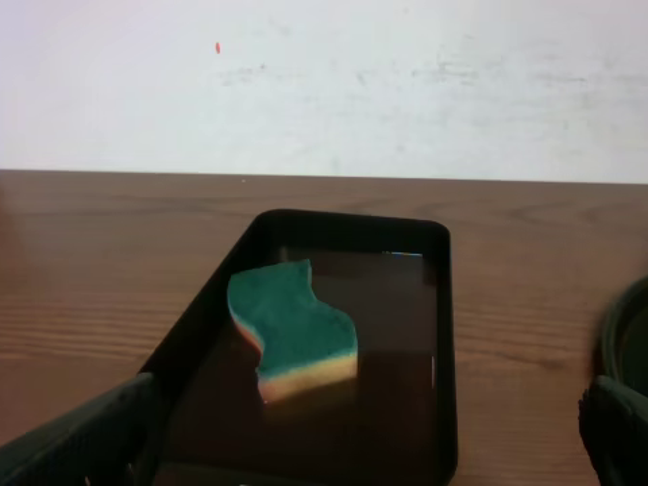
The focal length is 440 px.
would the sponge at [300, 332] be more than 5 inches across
No.
